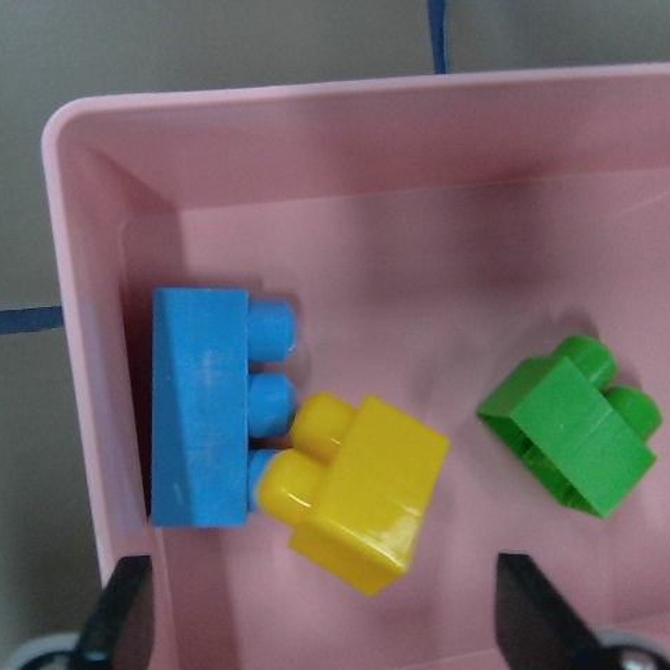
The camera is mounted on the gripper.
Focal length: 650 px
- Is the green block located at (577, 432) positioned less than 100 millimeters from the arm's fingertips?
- No.
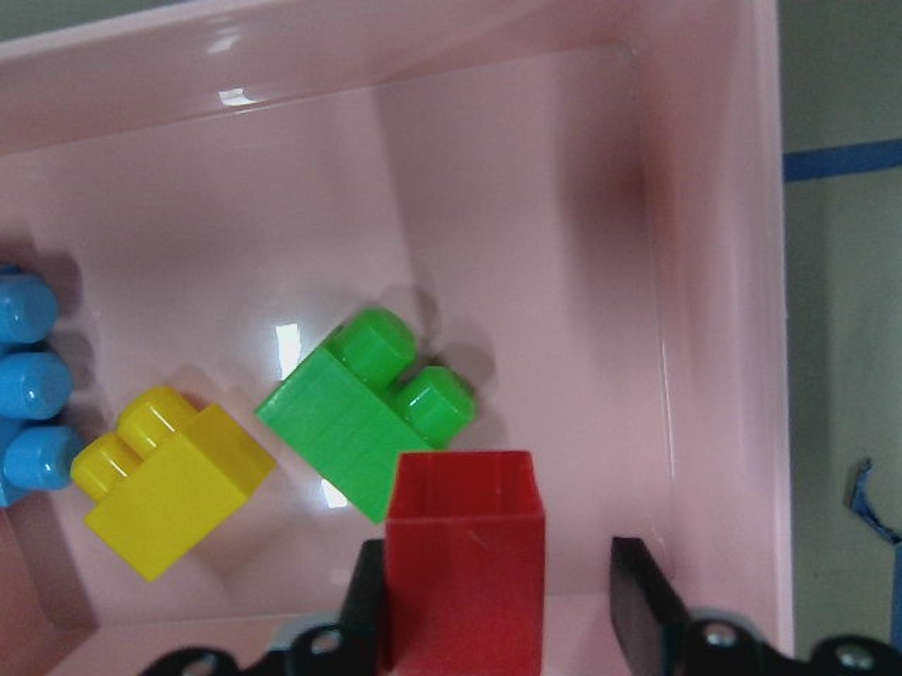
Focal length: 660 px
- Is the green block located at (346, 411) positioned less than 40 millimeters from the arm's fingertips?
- No.
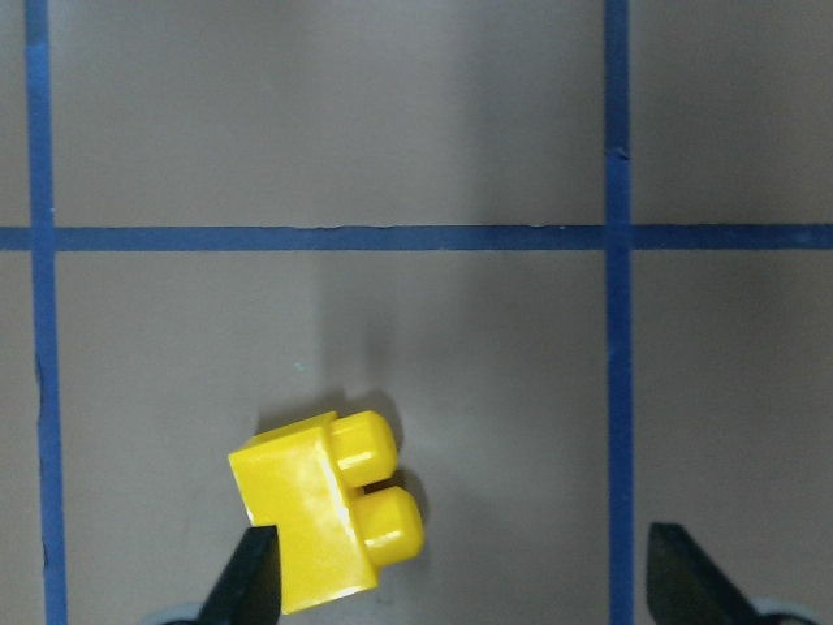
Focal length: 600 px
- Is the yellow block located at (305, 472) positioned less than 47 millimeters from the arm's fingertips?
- No.
